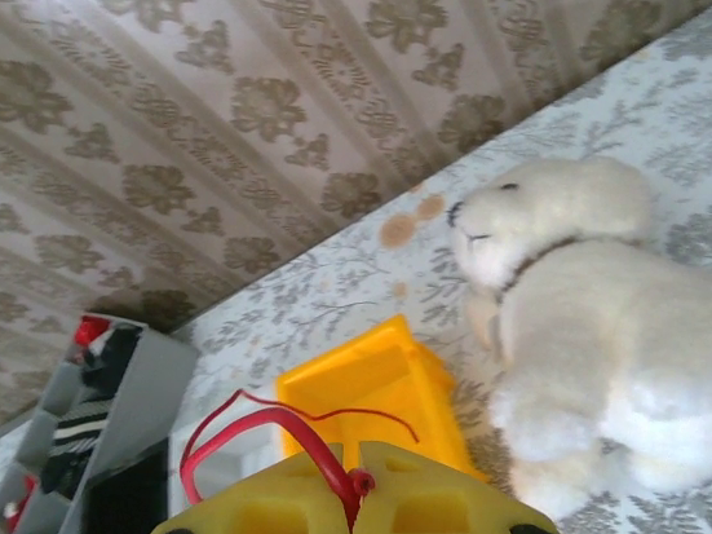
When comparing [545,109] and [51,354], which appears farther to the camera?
[51,354]

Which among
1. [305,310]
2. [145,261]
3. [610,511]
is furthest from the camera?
[145,261]

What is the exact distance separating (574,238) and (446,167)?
23.1 cm

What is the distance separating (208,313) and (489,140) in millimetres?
380

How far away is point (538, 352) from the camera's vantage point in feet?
0.83

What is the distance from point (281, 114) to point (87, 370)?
1.155 feet

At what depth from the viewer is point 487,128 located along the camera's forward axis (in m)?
0.50

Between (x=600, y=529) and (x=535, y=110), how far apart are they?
36.4 centimetres

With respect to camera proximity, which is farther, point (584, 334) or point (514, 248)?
point (514, 248)

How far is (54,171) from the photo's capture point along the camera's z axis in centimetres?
45.3

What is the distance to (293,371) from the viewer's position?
15.53 inches

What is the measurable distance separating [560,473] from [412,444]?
136 mm

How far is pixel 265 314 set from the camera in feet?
1.84

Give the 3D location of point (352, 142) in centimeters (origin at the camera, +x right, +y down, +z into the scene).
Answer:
(-0.4, -11.9, 48.7)

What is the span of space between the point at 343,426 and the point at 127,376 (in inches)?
9.40

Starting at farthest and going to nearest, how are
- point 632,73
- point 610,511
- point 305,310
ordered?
point 305,310 > point 632,73 > point 610,511

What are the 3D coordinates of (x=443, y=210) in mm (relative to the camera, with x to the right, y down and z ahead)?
(85, -55, 491)

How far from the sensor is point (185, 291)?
0.62 metres

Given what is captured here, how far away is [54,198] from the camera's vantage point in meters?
0.48

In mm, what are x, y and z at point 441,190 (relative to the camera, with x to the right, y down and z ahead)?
(84, -75, 504)

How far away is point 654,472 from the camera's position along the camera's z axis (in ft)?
0.93

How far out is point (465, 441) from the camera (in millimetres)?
380

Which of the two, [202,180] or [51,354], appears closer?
[202,180]
